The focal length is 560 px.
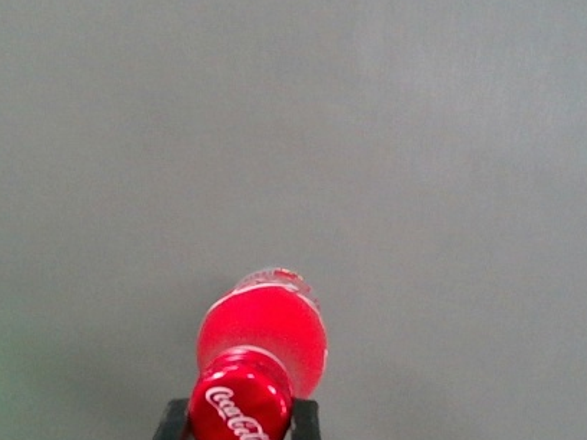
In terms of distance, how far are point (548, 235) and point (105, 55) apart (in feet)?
1.183

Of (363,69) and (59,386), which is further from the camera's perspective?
(59,386)

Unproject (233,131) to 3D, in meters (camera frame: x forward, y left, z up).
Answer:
(0.423, 0.046, 0.067)

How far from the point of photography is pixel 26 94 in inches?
17.20

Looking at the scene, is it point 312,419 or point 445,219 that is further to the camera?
point 445,219

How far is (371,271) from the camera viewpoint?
1.398 ft

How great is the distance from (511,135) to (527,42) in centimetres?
6.5

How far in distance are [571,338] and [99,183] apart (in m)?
0.387

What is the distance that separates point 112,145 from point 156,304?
13.2 centimetres

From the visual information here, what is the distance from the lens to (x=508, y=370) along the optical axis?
0.433 metres

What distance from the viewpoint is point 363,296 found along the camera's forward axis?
0.430 m

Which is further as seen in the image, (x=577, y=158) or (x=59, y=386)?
(x=59, y=386)

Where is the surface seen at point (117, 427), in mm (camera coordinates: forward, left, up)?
(476, 156, -184)

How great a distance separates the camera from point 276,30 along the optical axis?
413mm

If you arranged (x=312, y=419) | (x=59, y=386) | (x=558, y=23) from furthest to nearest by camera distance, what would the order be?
(x=59, y=386), (x=558, y=23), (x=312, y=419)

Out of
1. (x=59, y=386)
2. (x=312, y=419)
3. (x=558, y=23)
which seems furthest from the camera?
(x=59, y=386)

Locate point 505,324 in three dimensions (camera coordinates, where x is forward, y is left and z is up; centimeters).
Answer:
(42.7, -16.2, -8.0)

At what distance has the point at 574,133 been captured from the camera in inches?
15.78

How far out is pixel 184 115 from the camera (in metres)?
0.426

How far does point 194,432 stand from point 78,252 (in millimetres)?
359

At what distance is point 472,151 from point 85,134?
0.296m

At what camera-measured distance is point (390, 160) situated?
16.30 inches

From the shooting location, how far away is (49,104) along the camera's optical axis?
436 millimetres
